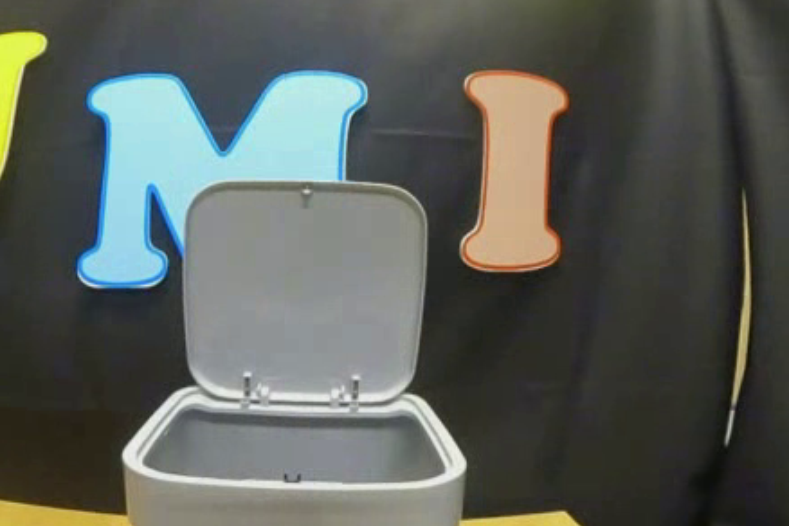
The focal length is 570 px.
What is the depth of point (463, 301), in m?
0.724
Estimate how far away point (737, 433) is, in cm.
69.4
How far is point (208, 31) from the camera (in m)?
0.617
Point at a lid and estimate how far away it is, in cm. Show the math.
Position in the image: (298, 249)
Edges: (184, 290), (422, 294)
Size in pixels = √((422 - 184)² + (294 - 290)²) = 238 px
Actual size ≈ 18.4 cm
Depth = focal length × actual size / size in pixels = 570 × 18.4 / 238 = 44.1 cm
